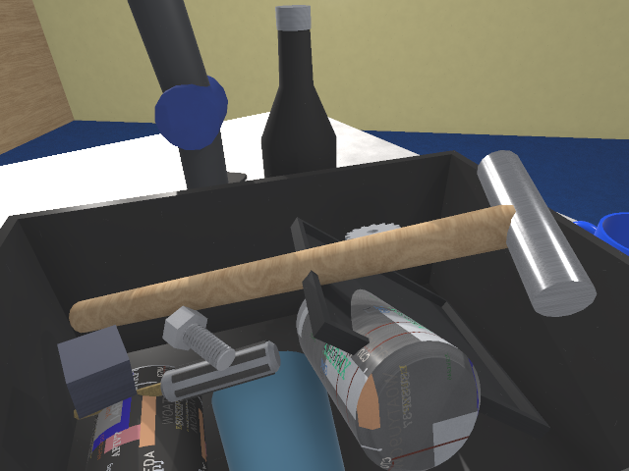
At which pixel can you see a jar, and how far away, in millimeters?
(397,386), 187 millimeters

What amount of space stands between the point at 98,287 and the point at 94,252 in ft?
0.126

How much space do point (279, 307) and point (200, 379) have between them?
18.3 centimetres

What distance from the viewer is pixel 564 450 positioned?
1.045 ft

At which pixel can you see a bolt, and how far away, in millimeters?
(197,338), 260 millimeters

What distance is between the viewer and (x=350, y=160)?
2.705ft

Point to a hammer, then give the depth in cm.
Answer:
[384, 252], 23.7 cm

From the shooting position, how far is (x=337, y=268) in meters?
0.245

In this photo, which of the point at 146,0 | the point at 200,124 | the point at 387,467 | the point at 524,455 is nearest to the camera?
the point at 387,467

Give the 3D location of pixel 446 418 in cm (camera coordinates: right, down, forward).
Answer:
(6.5, 9.0, 19.7)

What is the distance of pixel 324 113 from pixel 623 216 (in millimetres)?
331

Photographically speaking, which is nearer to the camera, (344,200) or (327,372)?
(327,372)

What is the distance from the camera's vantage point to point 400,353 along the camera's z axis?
0.625 ft

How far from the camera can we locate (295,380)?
0.925 feet

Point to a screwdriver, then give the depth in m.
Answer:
(210, 377), 0.262 m

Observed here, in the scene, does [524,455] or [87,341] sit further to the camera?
[524,455]

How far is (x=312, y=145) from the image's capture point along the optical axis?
37.3cm

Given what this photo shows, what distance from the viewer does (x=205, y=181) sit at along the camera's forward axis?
491 mm

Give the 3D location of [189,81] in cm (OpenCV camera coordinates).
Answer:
(-13.4, -16.4, 43.0)

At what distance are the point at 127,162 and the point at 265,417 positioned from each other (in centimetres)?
73.7

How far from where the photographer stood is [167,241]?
35.9 cm
